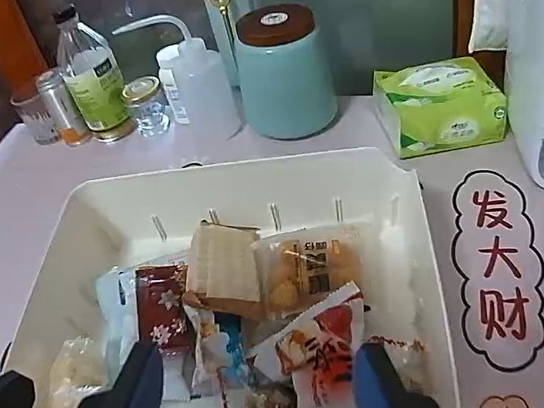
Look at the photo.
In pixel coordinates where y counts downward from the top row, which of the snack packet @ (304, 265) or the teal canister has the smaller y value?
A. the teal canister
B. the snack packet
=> A
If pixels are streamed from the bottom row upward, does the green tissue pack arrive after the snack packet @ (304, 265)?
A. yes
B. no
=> A
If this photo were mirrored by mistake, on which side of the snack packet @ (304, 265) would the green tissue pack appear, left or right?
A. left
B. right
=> A
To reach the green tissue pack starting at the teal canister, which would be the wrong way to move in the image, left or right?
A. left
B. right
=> A
